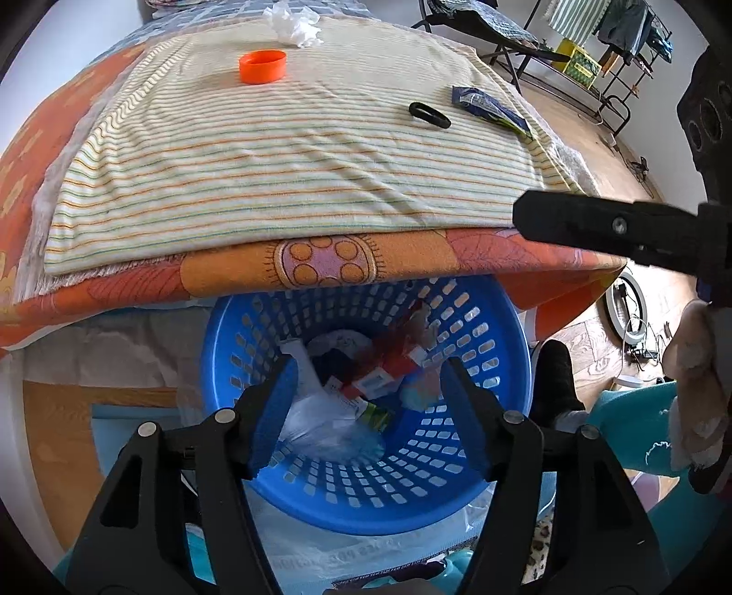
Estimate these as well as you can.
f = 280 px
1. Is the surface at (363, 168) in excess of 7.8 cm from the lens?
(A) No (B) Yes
(B)
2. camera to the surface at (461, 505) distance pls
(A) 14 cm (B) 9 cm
(A)
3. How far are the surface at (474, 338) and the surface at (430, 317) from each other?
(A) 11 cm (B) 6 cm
(B)
